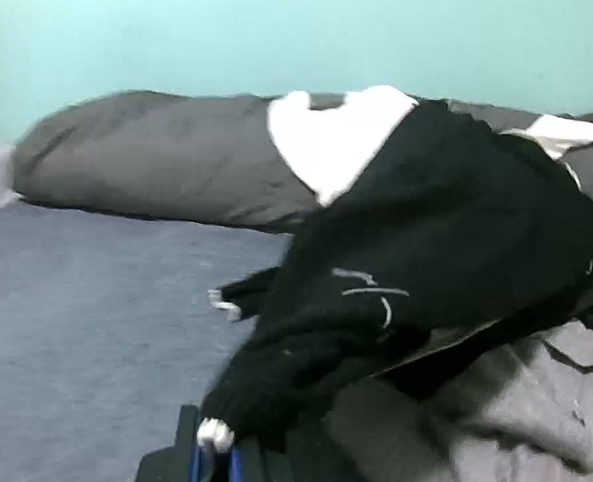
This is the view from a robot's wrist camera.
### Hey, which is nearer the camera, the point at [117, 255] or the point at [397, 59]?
The point at [117, 255].

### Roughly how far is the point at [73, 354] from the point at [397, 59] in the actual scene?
80.3 cm.

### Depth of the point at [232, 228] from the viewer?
65.5 cm.

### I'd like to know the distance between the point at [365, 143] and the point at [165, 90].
67.1 cm.

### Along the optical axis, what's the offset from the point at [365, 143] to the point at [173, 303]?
-7.2 cm.

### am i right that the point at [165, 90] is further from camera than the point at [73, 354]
Yes.

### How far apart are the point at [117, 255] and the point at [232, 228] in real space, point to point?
19.0 cm.

